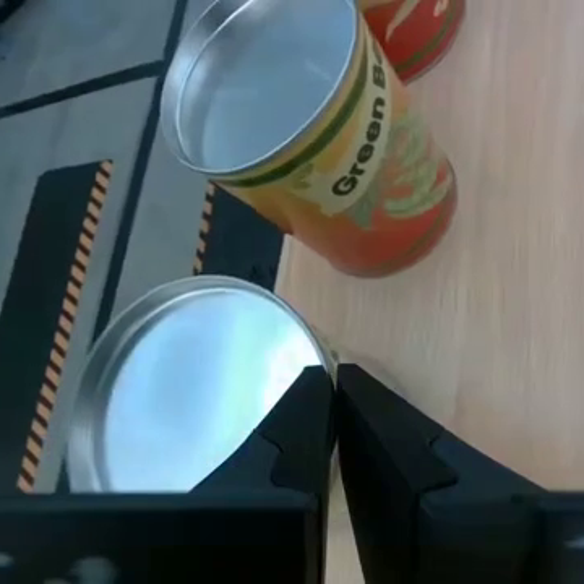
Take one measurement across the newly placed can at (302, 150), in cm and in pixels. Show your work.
Physical span ≈ 5.9 cm
Edge pixels: (260, 213), (377, 43)
Apparent span = √((377 - 260)² + (213 - 43)²) = 206 px
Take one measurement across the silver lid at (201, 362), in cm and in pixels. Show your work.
Physical span ≈ 6.4 cm
Edge pixels: (70, 475), (276, 298)
Apparent span = √((276 - 70)² + (475 - 298)²) = 272 px
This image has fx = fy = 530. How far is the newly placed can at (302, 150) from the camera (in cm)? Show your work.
Depth = focal length · physical span / apparent span = 530 · 5.9 / 206 = 15.2 cm
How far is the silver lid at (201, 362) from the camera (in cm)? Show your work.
Depth = focal length · physical span / apparent span = 530 · 6.4 / 272 = 12.5 cm
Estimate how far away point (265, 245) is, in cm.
149.1
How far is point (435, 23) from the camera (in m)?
0.218
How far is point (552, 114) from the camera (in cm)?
19.8
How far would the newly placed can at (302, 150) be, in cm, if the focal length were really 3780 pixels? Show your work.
Depth = focal length · physical span / apparent span = 3780 · 5.9 / 206 = 108.3 cm
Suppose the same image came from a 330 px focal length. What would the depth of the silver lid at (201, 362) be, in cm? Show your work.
Depth = focal length · physical span / apparent span = 330 · 6.4 / 272 = 7.8 cm
